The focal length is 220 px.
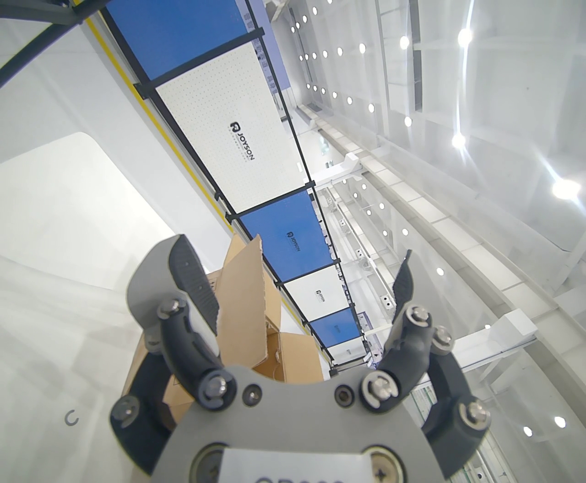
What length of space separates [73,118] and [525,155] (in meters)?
5.80

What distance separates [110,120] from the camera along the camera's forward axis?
1.43m

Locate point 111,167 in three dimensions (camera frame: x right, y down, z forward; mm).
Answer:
(-414, -165, 463)

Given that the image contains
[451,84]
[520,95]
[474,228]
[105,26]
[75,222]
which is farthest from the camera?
[474,228]

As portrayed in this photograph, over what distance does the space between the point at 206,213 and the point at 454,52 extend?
5.35 m

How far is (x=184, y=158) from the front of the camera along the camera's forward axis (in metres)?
2.25

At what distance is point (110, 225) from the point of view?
16.30 inches

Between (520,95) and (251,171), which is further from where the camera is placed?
(520,95)

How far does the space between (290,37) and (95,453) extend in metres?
10.88

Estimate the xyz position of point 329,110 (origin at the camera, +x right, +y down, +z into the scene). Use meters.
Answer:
(1.257, -5.287, 8.713)

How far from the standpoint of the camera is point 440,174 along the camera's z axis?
5435mm

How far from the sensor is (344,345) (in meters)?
5.37

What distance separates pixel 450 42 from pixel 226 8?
4404 mm

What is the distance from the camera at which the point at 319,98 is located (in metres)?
8.97

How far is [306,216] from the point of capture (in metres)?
3.00

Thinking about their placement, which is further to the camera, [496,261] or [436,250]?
[436,250]

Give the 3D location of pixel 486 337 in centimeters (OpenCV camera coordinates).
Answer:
(413.1, 211.8, 456.8)

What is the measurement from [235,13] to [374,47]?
18.199 feet

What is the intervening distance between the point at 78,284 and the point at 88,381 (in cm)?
14.3

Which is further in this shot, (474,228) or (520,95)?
(474,228)

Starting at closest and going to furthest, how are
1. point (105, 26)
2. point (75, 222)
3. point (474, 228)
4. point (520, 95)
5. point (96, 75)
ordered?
point (75, 222)
point (96, 75)
point (105, 26)
point (520, 95)
point (474, 228)

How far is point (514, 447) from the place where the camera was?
14.176ft

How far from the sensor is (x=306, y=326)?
4608 millimetres
